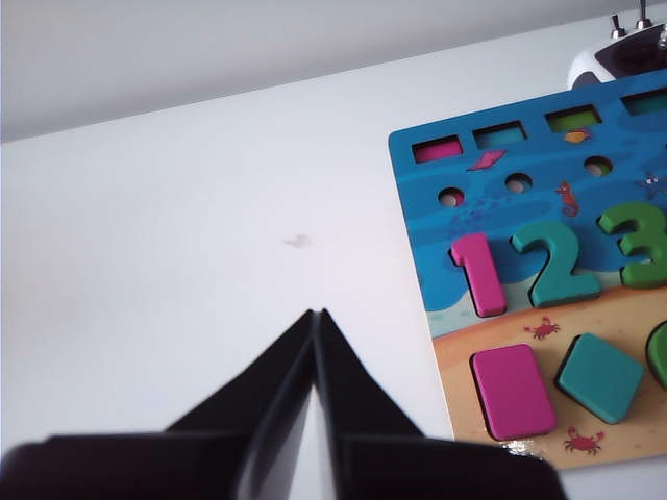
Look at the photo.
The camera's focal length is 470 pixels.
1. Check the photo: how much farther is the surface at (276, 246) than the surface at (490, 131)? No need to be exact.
69 millimetres
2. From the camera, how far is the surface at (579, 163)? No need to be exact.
230 millimetres
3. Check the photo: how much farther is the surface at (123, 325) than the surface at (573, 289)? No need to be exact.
107 millimetres
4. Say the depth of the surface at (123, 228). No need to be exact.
380 millimetres
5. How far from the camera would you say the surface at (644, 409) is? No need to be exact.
174 millimetres
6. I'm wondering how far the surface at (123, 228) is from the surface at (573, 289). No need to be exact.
329 millimetres
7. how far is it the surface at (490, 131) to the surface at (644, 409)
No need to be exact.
149 millimetres
